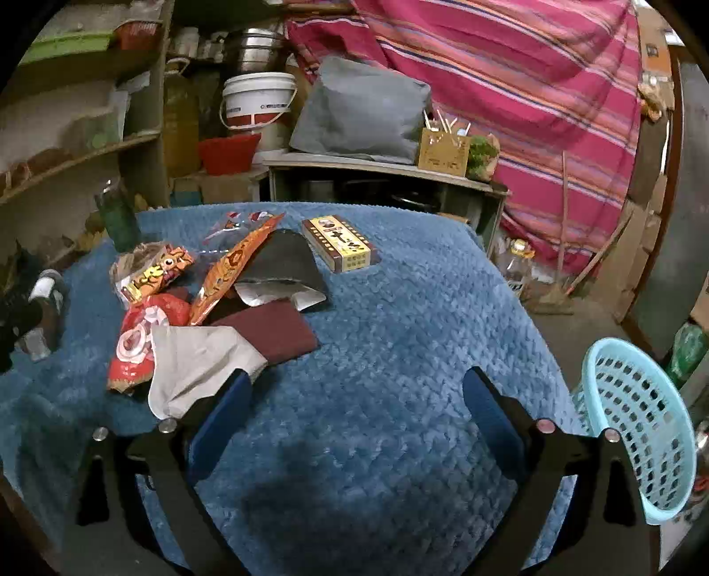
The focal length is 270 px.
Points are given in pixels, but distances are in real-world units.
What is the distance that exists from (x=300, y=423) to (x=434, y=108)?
1171 mm

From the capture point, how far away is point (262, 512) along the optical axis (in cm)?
10.4

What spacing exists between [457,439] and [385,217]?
0.372 meters

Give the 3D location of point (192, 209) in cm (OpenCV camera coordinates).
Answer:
(-31.9, -16.0, 44.8)

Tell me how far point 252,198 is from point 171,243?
385mm

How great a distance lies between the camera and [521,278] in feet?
3.350

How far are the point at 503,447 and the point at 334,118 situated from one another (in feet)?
3.092

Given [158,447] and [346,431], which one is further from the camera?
[346,431]

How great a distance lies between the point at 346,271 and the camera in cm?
31.9

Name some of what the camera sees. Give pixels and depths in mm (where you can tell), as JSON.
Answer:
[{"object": "yellow box", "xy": [340, 243], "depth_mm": 331}, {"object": "light blue basket", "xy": [638, 425]}, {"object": "blue-covered table", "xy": [399, 319], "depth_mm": 248}, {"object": "grey cushion", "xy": [359, 110], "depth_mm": 716}, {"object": "grey rag", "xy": [195, 359], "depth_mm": 151}, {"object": "black-and-silver pouch", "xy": [283, 270], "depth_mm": 235}]

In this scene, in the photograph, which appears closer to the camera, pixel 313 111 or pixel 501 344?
pixel 501 344

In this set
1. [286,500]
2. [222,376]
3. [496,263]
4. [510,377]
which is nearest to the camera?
[286,500]

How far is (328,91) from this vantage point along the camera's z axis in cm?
70.7

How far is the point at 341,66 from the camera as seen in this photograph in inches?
26.91

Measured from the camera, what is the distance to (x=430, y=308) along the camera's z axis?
0.864 feet

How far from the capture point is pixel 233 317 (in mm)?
216

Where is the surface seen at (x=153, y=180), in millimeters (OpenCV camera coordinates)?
(-661, -364, 658)

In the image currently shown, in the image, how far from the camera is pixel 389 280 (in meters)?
0.303
